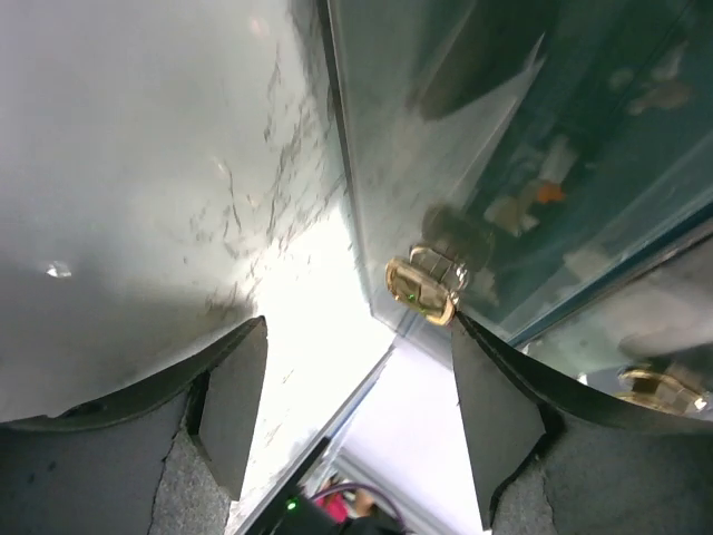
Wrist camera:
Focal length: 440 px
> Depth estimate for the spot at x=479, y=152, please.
10.0 cm
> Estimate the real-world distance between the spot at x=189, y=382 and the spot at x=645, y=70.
9.7 cm
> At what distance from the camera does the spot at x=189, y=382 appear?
8.7 cm
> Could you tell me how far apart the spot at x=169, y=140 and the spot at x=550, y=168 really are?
7.5 cm
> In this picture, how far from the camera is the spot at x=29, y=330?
7.4 cm
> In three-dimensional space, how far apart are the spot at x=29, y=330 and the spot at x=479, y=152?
9.6 cm
